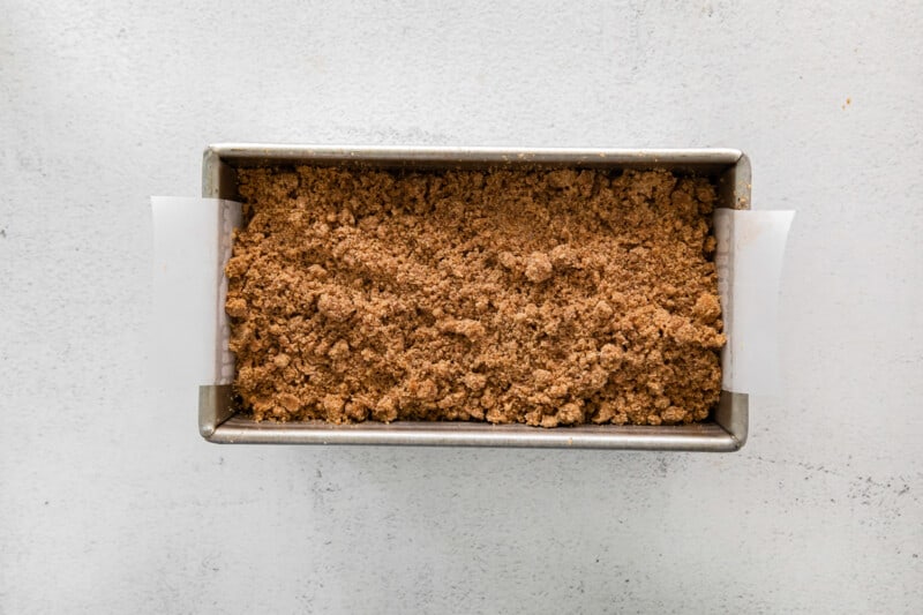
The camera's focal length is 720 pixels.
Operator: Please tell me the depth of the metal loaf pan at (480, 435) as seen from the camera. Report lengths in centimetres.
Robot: About 31.2 centimetres from the camera.
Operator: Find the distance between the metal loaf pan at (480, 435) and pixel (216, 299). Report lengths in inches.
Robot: approx 5.1 inches
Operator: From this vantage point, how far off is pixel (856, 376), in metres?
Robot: Approximately 0.374 metres.
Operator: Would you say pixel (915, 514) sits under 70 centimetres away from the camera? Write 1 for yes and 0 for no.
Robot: 1
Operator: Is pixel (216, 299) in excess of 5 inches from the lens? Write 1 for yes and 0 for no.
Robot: 1
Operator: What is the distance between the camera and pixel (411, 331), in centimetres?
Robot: Its depth is about 32.7 centimetres.
